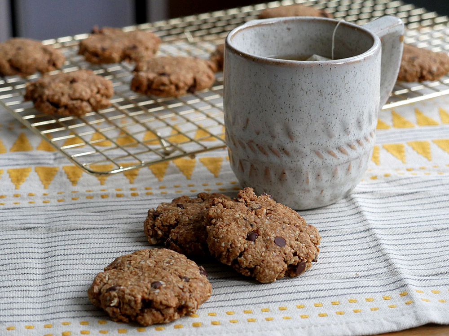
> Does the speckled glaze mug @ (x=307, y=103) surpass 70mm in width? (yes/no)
Yes.
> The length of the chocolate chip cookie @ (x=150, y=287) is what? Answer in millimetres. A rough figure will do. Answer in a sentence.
It's 61mm long.
